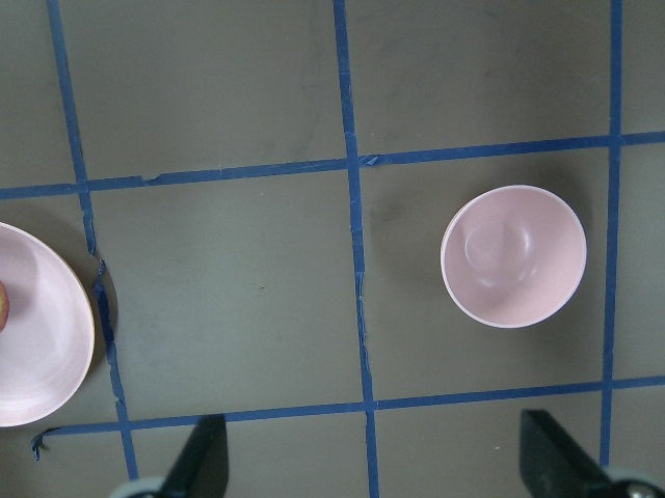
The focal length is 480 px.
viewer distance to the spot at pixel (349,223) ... 43.6 centimetres
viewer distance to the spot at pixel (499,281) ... 44.0 centimetres
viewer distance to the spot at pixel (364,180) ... 42.8 centimetres
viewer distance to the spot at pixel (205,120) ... 41.7 centimetres
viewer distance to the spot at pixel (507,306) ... 42.2 centimetres
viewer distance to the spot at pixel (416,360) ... 46.2 centimetres
